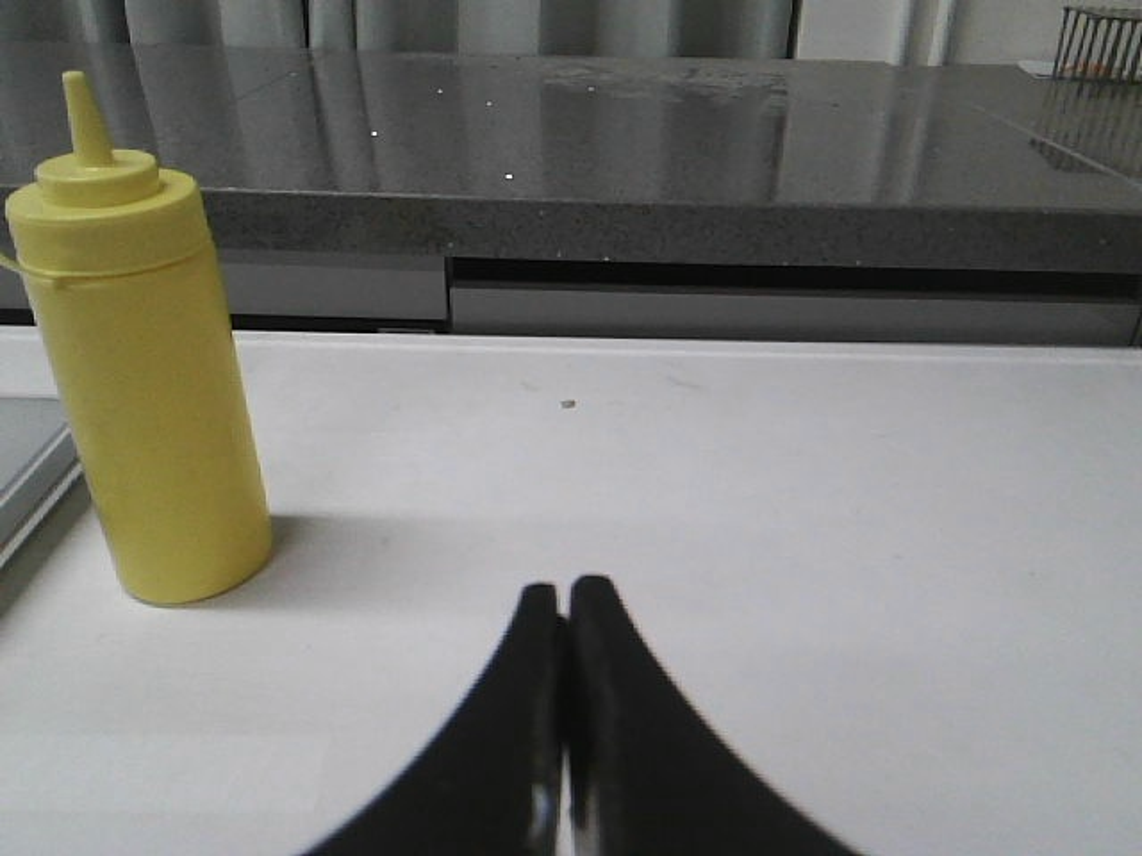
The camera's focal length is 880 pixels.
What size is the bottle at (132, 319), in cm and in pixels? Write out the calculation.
True size ≈ 19.8 cm
Endpoints: (66, 74), (208, 597)
Size in pixels = √((208 − 66)² + (597 − 74)²) = 542 px
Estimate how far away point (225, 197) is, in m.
0.543
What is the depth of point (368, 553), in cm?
38.7
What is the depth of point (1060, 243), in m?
0.539
